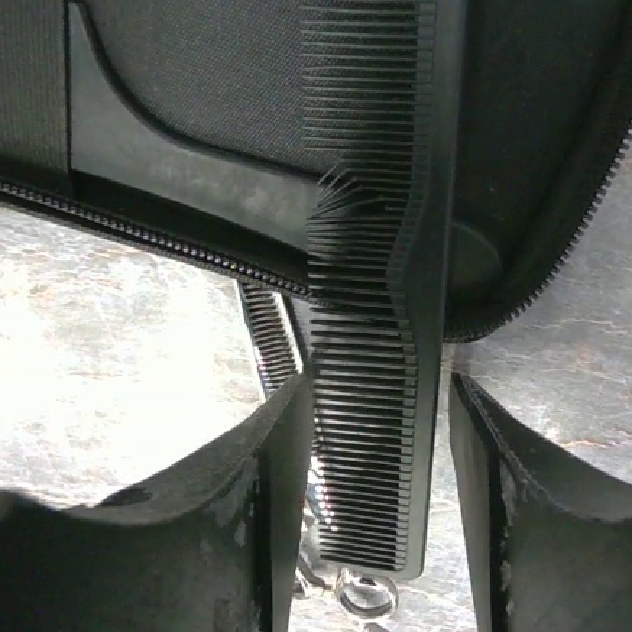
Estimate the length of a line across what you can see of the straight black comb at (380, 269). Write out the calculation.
Physical size: about 2.9 cm
Edge pixels: (310, 269), (446, 269)
Apparent size = 446 - 310 = 136 px
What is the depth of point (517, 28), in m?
0.095
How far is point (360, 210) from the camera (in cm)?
11.0
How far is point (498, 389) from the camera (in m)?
0.152
